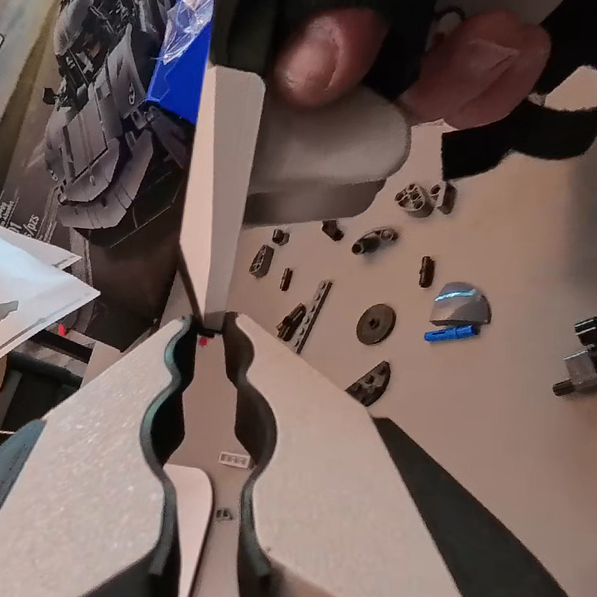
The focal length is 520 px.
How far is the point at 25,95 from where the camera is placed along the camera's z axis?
0.459 metres

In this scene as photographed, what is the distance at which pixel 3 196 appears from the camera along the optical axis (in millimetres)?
431

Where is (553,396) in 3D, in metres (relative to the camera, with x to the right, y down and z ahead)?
(0.093, 0.040, 0.213)

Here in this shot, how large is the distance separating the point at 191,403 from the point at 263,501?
1.109 ft

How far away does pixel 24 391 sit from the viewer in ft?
3.946

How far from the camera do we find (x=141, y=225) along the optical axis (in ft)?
1.710

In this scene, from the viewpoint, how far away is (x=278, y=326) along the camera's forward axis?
348 mm

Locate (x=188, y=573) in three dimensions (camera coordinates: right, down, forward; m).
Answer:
(-0.072, 0.175, 0.299)

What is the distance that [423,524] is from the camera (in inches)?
2.95

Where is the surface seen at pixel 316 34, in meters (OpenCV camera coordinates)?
(0.002, -0.063, 0.140)

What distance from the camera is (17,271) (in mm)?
313

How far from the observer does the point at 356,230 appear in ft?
1.142

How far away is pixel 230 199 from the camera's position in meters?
0.137
